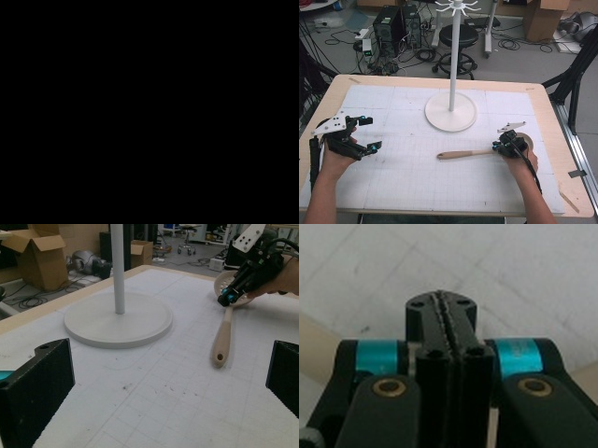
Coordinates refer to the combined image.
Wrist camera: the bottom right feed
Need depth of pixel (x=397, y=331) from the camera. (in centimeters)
around 11.5 centimeters
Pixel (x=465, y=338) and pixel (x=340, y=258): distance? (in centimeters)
around 5.9 centimeters
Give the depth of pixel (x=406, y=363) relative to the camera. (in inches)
around 3.2 inches
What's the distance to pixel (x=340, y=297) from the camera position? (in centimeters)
around 11.6 centimeters
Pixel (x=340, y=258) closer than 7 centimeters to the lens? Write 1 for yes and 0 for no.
0
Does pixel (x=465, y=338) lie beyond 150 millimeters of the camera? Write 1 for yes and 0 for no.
0
